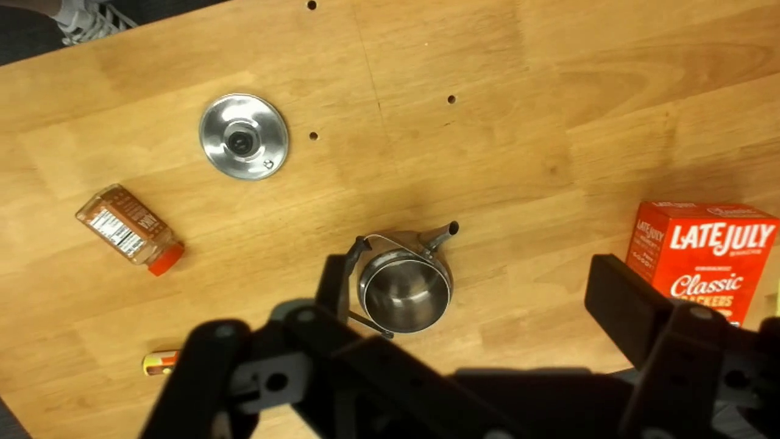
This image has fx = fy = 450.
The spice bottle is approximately 2.2 inches in width.
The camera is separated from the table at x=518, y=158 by 20.8 inches.
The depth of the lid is 18.5 inches.
